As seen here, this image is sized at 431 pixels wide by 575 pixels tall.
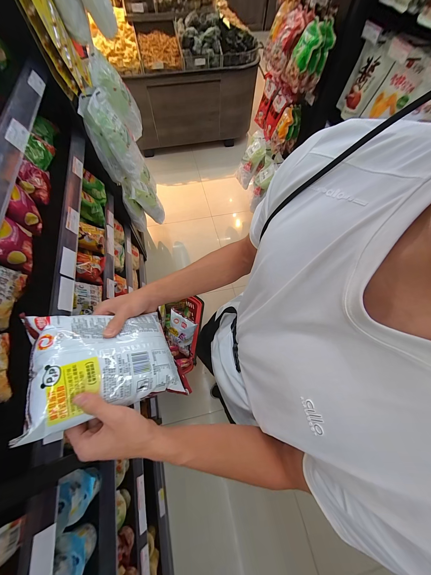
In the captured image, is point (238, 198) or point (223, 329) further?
point (238, 198)

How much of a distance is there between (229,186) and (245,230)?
0.489 metres

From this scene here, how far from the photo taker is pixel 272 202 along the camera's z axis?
281mm

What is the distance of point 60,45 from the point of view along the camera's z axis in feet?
2.203

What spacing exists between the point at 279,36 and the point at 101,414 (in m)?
1.562

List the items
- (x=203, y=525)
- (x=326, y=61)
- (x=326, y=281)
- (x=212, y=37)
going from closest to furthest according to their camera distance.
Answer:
(x=326, y=281), (x=326, y=61), (x=203, y=525), (x=212, y=37)

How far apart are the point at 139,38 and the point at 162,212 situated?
146.4 cm

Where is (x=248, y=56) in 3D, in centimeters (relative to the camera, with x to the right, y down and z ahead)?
(28.1, -198.0, 179.7)

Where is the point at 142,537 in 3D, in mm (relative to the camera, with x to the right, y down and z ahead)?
(-254, 873, 731)

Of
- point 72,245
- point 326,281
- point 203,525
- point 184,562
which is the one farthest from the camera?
point 203,525

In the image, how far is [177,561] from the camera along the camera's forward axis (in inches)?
42.25

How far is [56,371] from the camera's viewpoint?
0.852 ft

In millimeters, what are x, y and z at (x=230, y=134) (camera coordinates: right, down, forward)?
(161, -1689, 2315)

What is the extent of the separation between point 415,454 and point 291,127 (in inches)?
54.81

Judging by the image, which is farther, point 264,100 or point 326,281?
point 264,100

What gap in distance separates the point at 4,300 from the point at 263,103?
1.557m

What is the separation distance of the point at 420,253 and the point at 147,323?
1.204 feet

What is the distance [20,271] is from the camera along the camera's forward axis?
22.25 inches

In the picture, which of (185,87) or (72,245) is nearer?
(72,245)

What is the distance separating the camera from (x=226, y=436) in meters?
0.338

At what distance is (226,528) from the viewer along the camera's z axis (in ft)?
4.052

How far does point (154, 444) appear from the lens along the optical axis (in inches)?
11.17

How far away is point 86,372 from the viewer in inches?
10.81
